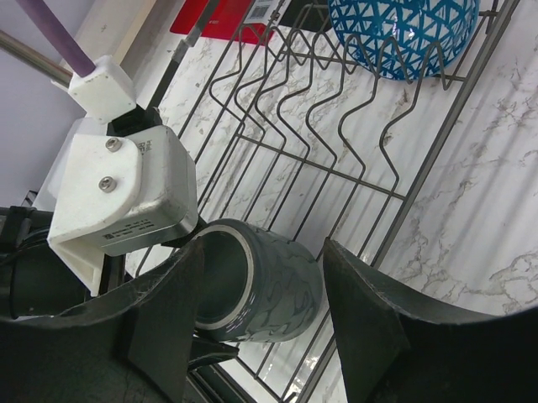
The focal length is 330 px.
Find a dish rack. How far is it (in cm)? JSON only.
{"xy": [303, 154], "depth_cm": 34.8}
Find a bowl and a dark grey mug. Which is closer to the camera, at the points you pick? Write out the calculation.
Bowl: pixel (417, 23), depth: about 28.1 cm
Dark grey mug: pixel (262, 289), depth: about 20.9 cm
Depths: 20.9 < 28.1
Answer: dark grey mug
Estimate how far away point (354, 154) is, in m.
0.303
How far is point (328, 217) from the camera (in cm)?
31.3
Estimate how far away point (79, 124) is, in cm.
66.0
